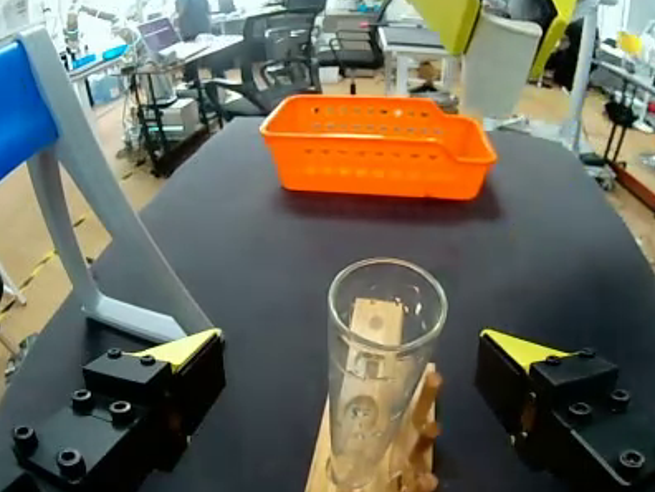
Q: How far apart, point to point, are point column 541, row 229 and point column 260, row 361? Measure in centimetres.
A: Approximately 35.5 centimetres.
Q: How far apart, point to point, are point column 634, row 330 and point column 205, row 458? Measure in centimetres.
A: Approximately 40.8 centimetres.
Q: How far apart, point to point, are point column 237, row 216 and point column 225, row 246? Measure in centimetres.
A: Approximately 5.5 centimetres.
